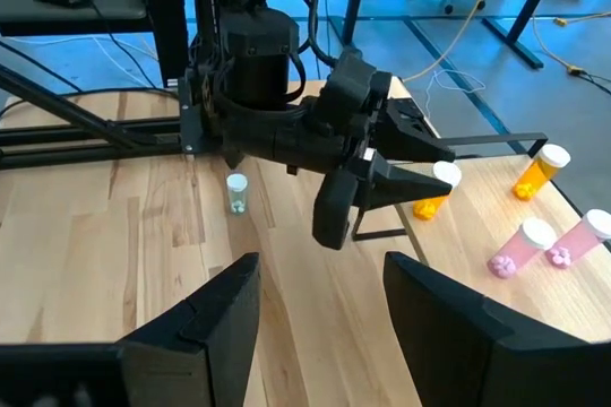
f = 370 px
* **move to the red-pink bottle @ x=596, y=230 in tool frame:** 9.6 inches right / 2.9 inches down / 7.1 inches forward
